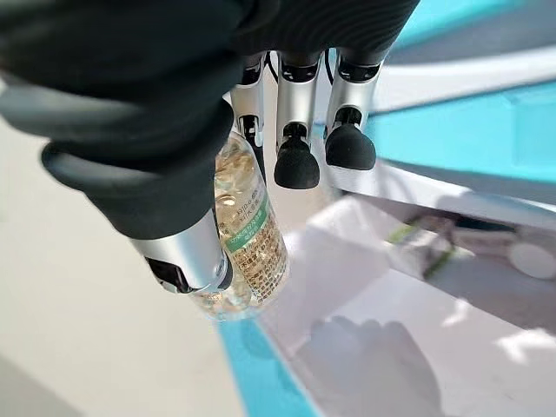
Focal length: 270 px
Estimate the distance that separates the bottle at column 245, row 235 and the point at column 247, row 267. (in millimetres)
About 14 mm.
